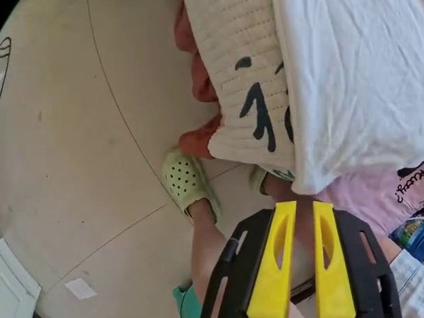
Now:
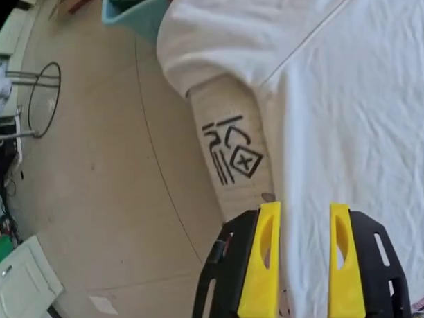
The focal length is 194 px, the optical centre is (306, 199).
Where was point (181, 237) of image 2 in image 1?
[140, 163]
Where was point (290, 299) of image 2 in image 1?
[290, 74]
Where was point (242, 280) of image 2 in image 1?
on the gripper
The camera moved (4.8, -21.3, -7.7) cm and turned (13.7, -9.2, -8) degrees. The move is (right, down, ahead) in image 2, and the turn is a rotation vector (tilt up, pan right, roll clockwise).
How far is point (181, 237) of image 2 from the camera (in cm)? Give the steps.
Same point in image 1: (140, 163)
Lens distortion: too large to triangulate
Depth by eye ≈ 68.7 cm
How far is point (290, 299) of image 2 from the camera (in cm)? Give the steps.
Same point in image 1: (290, 74)
Lens distortion: too large to triangulate
Depth by eye ≈ 25.3 cm
